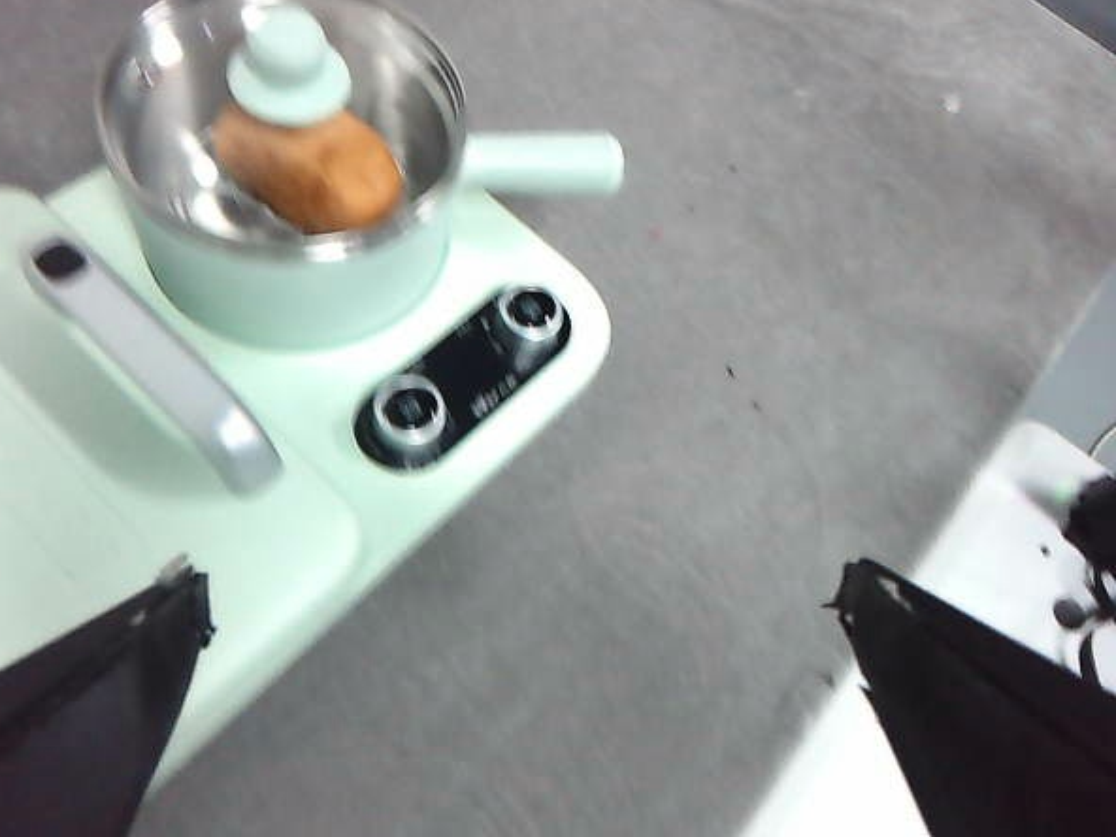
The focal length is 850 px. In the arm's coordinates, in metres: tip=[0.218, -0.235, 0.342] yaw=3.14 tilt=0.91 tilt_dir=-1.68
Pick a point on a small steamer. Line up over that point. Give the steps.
Small steamer: pixel (285, 272)
Spot straight below the gripper: (440, 812)
Gap right in the image ≈ -0.079 m
Gap up in the image ≈ 0.188 m
Image right, in the arm's axes = (cos(yaw), sin(yaw)) = (cos(3.14), sin(3.14)) = (-1.000, 0.002)
Image up, in the arm's axes = (-sin(yaw), cos(yaw)) = (-0.002, -1.000)
Move = gap right * image right + gap up * image up = -0.079 * (-1.000, 0.002) + 0.188 * (-0.002, -1.000) = (0.079, -0.188) m
New position = tip + move = (0.218, -0.235) + (0.079, -0.188) = (0.297, -0.423) m
Distance to move = sqrt(0.079^2 + (-0.188)^2) = 0.204 m
Lined up before moving (within 0.02 m)? 0.204 >= 0.02, so no
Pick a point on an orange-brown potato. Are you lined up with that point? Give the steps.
Orange-brown potato: pixel (310, 166)
Spot straight below the gripper: (440, 812)
Gap right in the image ≈ -0.073 m
Gap up in the image ≈ 0.237 m
Image right, in the arm's axes = (cos(yaw), sin(yaw)) = (cos(3.14), sin(3.14)) = (-1.000, 0.002)
Image up, in the arm's axes = (-sin(yaw), cos(yaw)) = (-0.002, -1.000)
Move = gap right * image right + gap up * image up = -0.073 * (-1.000, 0.002) + 0.237 * (-0.002, -1.000) = (0.073, -0.237) m
New position = tip + move = (0.218, -0.235) + (0.073, -0.237) = (0.291, -0.472) m
Distance to move = sqrt(0.073^2 + (-0.237)^2) = 0.248 m
Lined up (within 0.02 m)? 0.248 >= 0.02, so no
